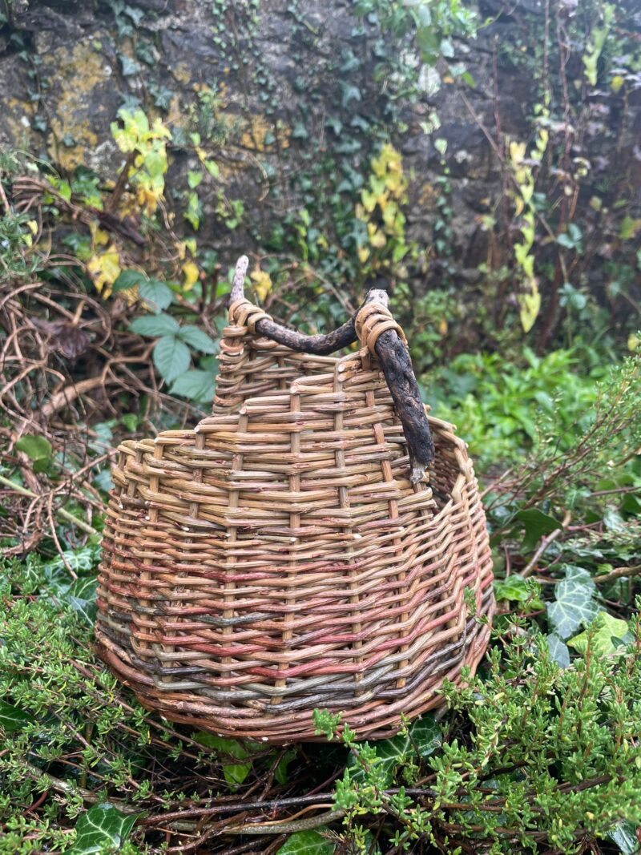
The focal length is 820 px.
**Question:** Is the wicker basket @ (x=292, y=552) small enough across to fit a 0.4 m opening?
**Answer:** yes

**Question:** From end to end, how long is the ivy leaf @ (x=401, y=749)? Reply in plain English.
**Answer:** I make the ivy leaf @ (x=401, y=749) about 0.078 m.

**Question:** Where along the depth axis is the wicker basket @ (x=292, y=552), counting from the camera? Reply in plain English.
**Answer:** 0.596 m, roughly.

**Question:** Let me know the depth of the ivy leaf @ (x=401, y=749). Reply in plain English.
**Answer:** 0.632 m from the camera.

